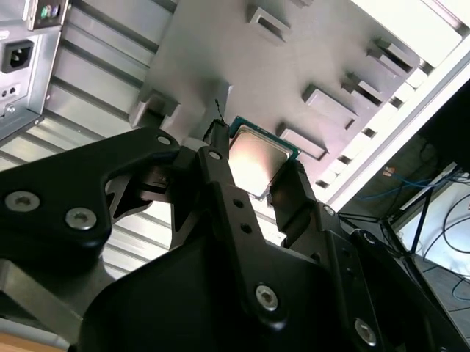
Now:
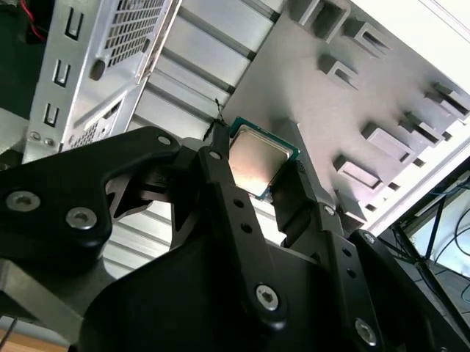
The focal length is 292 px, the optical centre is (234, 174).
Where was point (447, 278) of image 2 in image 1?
[437, 274]
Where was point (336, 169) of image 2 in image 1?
hidden
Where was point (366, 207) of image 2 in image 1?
[317, 183]
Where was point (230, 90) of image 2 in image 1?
[153, 48]
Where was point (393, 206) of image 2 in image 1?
[346, 182]
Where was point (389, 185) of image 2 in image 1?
[339, 158]
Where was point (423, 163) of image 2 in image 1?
[374, 133]
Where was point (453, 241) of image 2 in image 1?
[441, 236]
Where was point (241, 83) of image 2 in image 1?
[164, 41]
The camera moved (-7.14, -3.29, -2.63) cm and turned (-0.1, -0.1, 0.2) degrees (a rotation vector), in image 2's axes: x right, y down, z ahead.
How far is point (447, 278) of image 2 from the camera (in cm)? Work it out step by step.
Match in image 1: (437, 274)
Lens distortion: small
Corrected for the turn = (437, 274) rotated by (0.1, 0.1, -0.2) degrees = (438, 273)
Disparity in x = 438 − 447 = -9 px, too small to triangulate
Depth by eye ≈ 168.8 cm
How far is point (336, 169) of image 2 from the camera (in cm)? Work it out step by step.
Match in image 1: hidden, so can't triangulate
Depth by eye ≈ 33.2 cm
